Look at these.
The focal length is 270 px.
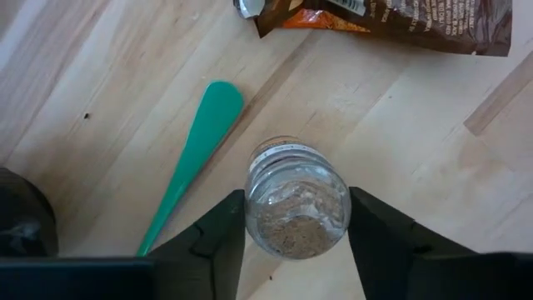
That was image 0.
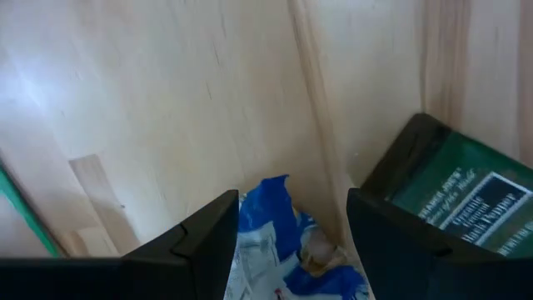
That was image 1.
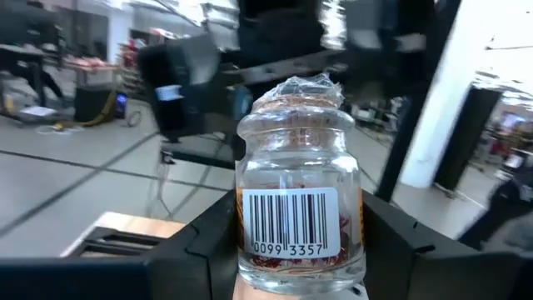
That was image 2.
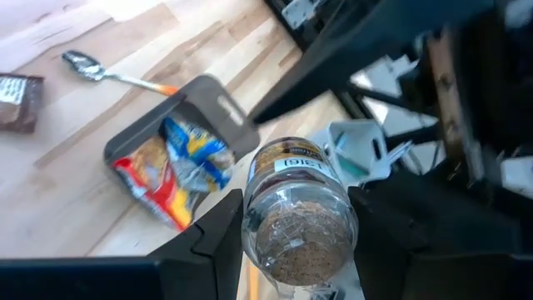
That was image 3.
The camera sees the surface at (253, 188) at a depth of 98 millimetres.
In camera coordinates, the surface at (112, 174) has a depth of 367 millimetres.
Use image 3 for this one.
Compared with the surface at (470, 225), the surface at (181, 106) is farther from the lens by 336 millimetres.
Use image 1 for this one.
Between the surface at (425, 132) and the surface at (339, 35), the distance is 63 millimetres.
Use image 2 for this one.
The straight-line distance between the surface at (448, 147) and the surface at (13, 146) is 6126 millimetres.
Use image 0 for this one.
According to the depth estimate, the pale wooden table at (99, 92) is 134 millimetres from the camera.
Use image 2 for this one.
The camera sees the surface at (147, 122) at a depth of 5051 millimetres.
